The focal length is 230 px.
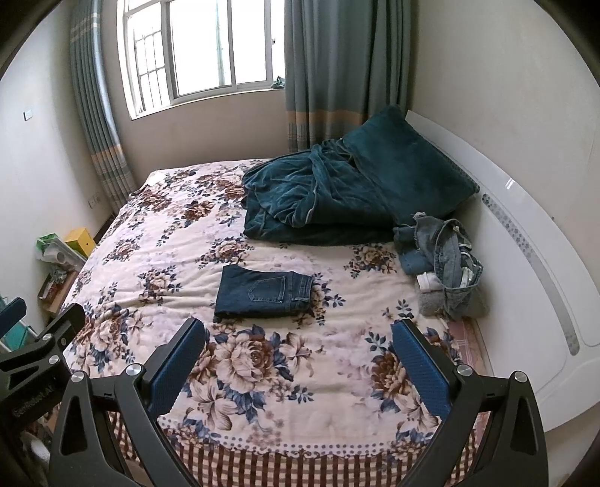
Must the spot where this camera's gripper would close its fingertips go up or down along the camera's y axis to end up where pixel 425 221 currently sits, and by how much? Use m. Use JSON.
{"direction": "up", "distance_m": 0.155}

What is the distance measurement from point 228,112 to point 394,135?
114.3 centimetres

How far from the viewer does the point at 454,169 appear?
734mm

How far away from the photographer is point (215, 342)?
0.625 m

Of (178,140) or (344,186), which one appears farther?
(178,140)

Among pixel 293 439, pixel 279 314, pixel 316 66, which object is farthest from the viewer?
pixel 316 66

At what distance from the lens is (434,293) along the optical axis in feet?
2.237

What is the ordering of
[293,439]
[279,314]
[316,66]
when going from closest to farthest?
[293,439] → [279,314] → [316,66]

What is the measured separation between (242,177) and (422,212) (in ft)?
3.221

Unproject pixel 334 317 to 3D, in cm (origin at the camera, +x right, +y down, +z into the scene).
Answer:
(10.7, 19.5, 69.1)

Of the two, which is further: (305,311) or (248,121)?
(248,121)

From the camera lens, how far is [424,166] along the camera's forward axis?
77.4 centimetres

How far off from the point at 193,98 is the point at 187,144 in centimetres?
38.9

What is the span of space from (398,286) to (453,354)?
0.319m

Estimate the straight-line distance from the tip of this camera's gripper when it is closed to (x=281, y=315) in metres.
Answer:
0.591

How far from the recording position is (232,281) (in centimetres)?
76.2

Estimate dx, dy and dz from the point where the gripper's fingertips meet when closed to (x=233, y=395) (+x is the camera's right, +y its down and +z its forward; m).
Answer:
(-0.176, 0.337, 0.382)

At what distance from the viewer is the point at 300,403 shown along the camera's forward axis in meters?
0.506

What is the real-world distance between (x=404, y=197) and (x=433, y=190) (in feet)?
0.395

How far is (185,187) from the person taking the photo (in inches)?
48.83

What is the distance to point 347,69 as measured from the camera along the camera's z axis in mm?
1127

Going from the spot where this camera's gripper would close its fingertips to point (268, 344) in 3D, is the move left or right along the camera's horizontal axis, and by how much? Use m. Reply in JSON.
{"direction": "left", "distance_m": 0.090}

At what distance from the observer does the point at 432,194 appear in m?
0.751

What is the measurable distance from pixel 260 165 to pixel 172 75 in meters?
1.221

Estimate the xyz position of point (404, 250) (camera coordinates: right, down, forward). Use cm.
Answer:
(41.2, -1.6, 84.5)

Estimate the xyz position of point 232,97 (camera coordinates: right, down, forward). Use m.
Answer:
(-0.463, -1.087, 1.286)

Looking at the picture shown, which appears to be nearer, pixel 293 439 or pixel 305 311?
pixel 293 439
